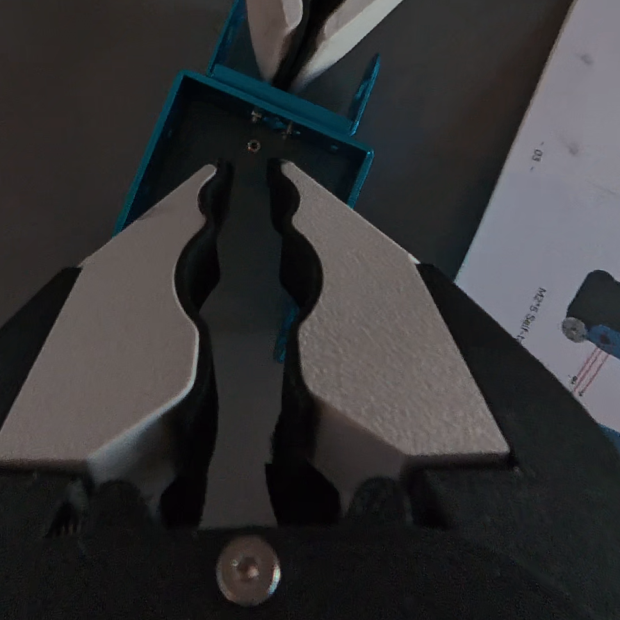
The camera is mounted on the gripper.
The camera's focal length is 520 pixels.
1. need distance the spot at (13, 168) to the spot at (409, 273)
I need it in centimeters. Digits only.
12.3
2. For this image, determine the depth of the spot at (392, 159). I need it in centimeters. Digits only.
15.8
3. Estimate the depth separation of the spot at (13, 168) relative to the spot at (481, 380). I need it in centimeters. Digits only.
6.3
